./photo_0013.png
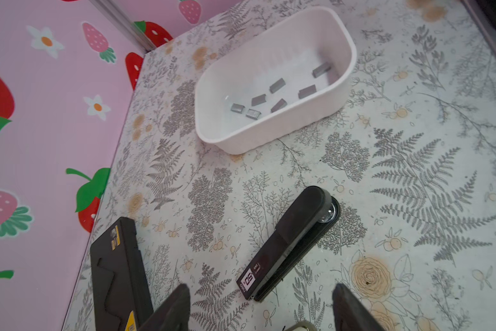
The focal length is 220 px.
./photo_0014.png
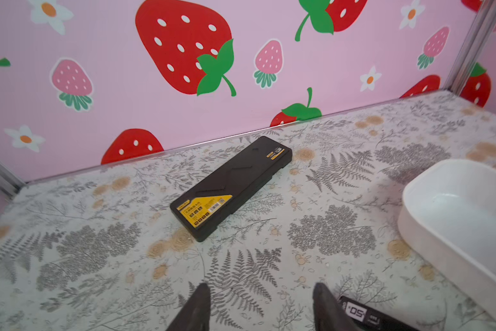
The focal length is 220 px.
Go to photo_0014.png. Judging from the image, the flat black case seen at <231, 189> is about 24.3 cm long.
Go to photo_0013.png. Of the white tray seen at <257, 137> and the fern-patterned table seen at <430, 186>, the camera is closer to the fern-patterned table.
